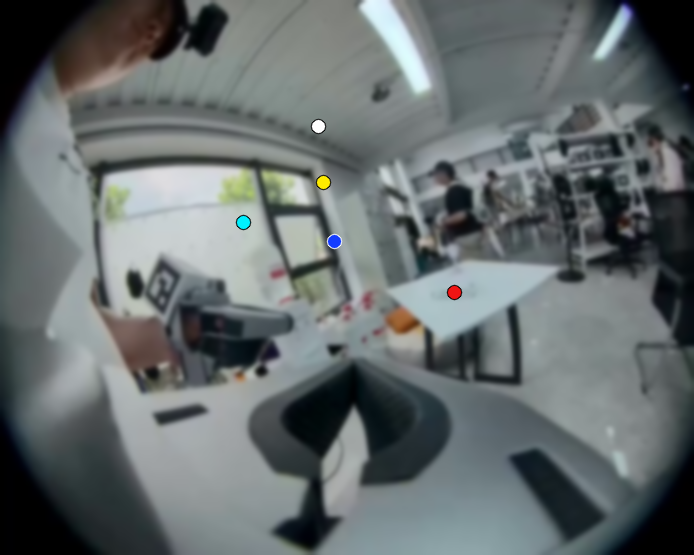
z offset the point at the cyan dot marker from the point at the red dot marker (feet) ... 3
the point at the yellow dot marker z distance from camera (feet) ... 8
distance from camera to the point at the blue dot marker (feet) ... 8
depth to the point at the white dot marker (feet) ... 6
